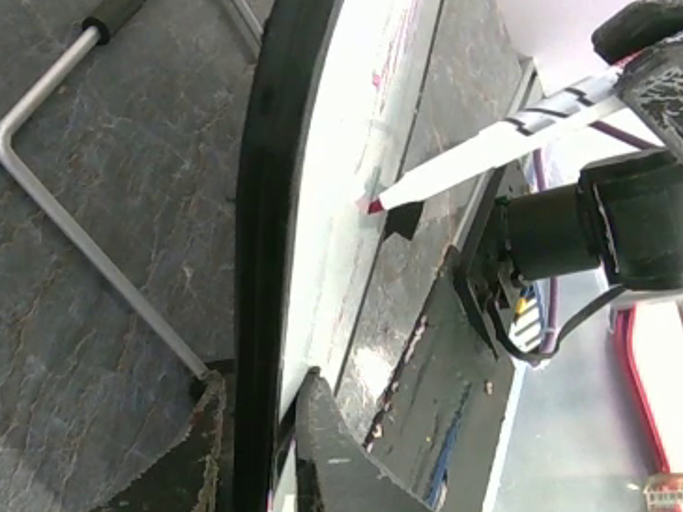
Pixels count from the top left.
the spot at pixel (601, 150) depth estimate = 82.3 centimeters
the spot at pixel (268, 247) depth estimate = 7.6 centimeters
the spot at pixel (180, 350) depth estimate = 24.5 centimeters
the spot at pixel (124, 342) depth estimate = 22.4 centimeters
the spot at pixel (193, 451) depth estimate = 10.5 centimeters
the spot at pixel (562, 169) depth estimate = 80.5 centimeters
